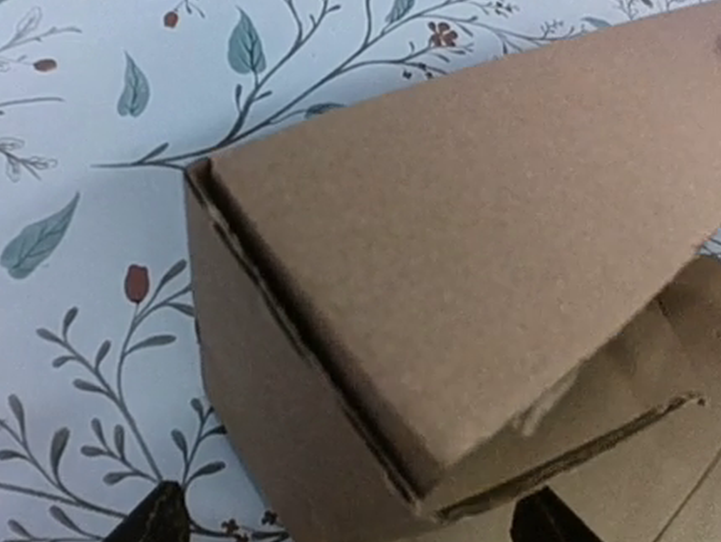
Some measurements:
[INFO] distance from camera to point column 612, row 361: 205 mm
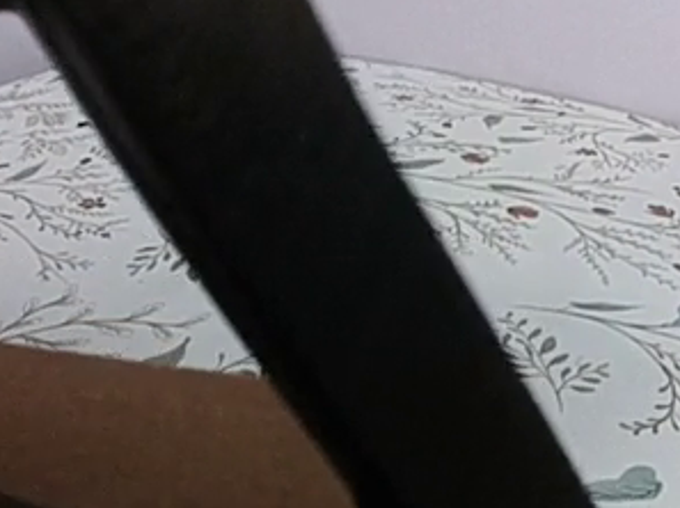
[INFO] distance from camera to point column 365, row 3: 634 mm
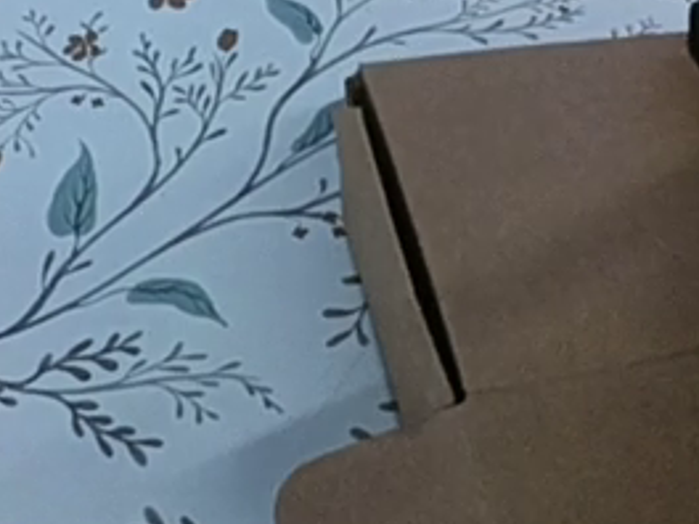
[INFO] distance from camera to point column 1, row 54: 271 mm
